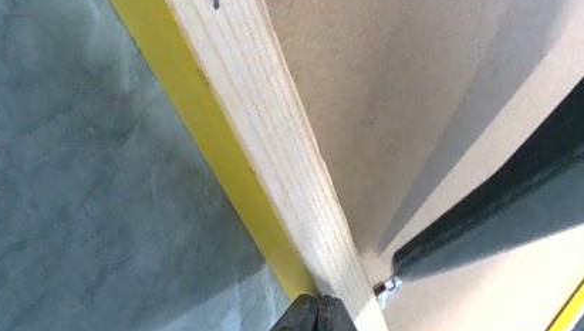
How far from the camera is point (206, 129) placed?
11.3 centimetres

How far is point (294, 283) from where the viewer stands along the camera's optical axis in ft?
0.485

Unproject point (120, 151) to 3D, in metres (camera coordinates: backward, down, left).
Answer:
(-0.115, -0.002, 0.031)

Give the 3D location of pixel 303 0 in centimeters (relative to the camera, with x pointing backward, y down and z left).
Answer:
(-11.5, -3.0, -0.2)

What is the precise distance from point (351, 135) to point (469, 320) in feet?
0.484

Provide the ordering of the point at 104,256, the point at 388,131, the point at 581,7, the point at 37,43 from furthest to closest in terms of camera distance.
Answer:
the point at 581,7
the point at 388,131
the point at 104,256
the point at 37,43

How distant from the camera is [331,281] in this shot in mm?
141

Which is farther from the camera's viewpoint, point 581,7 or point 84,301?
point 581,7

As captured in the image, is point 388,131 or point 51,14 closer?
point 51,14

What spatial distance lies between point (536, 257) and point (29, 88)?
0.250 m

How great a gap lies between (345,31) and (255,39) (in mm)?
34

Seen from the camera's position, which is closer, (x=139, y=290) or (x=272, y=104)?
(x=272, y=104)

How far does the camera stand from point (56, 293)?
117 mm

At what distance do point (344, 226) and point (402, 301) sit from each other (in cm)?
7.9

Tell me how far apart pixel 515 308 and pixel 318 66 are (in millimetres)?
218

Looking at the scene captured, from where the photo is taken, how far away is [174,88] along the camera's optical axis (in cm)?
11.0

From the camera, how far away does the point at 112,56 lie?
4.21 inches

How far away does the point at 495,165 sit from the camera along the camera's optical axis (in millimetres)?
207

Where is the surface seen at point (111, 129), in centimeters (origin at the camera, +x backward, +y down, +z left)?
(-11.2, -0.6, 3.2)

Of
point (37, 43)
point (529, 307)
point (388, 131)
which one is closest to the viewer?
point (37, 43)

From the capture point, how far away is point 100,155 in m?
0.112

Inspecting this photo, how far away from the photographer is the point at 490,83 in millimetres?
180

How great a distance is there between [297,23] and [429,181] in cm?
8.0
